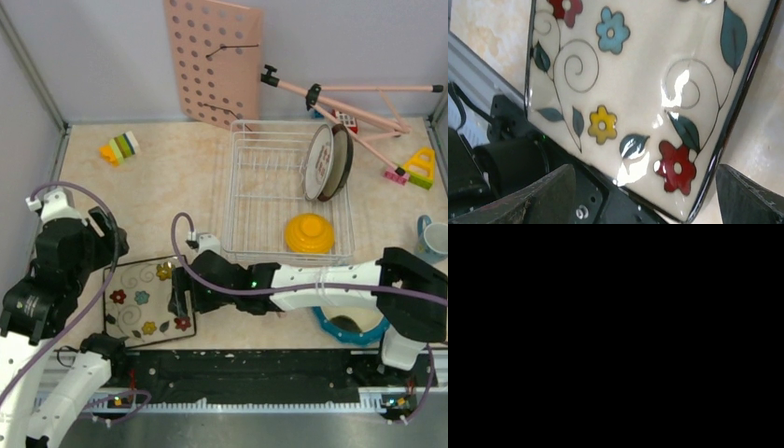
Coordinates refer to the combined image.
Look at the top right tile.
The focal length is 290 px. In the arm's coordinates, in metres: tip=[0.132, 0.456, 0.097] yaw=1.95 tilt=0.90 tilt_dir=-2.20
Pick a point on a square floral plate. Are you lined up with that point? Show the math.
Square floral plate: pixel (637, 57)
Going straight down, the gripper lands at: (698, 148)
Error right in the image ≈ -0.057 m
Error up in the image ≈ 0.067 m
Image right, in the arm's axes = (cos(yaw), sin(yaw)) = (cos(1.95), sin(1.95)) = (-0.370, 0.929)
Image up, in the arm's axes = (-sin(yaw), cos(yaw)) = (-0.929, -0.370)
Move = error right · image right + error up · image up = -0.057 · (-0.370, 0.929) + 0.067 · (-0.929, -0.370) = (-0.041, -0.078) m
New position = tip + move = (0.132, 0.456) + (-0.041, -0.078) = (0.091, 0.378) m
Length of the move = √((-0.041)² + (-0.078)²) = 0.088 m
Lined up (within 0.02 m)? 0.088 ≥ 0.02, so no
